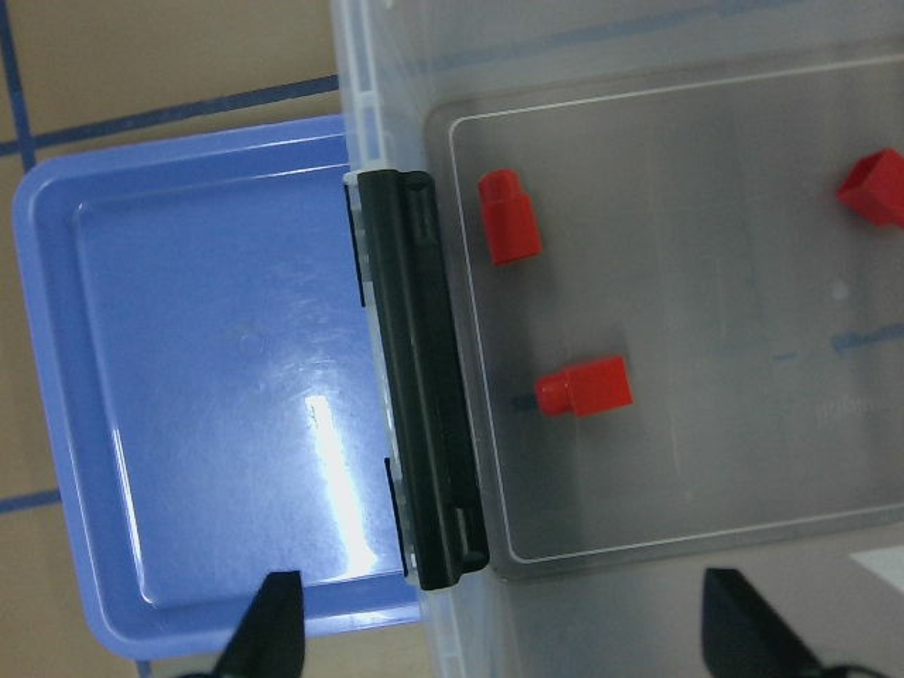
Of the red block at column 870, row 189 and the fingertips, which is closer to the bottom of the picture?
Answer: The fingertips
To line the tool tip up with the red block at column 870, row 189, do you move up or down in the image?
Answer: Up
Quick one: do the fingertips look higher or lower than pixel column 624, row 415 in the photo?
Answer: Lower
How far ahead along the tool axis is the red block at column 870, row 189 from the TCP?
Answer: About 271 mm
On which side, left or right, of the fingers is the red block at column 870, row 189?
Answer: Right
